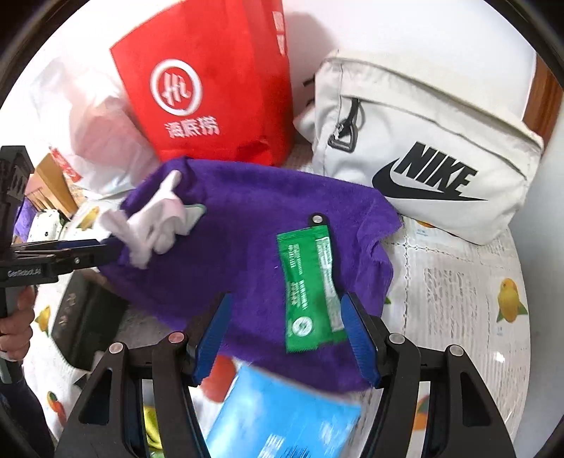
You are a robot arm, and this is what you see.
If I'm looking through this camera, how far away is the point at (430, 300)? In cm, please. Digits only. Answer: 18.7
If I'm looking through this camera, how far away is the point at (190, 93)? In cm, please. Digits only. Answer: 20.4
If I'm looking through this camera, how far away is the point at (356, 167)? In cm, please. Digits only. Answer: 22.8
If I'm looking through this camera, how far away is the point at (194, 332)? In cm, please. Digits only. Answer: 7.7
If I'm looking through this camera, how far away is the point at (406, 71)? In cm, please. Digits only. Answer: 15.0
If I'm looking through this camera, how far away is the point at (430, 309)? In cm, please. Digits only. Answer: 18.1
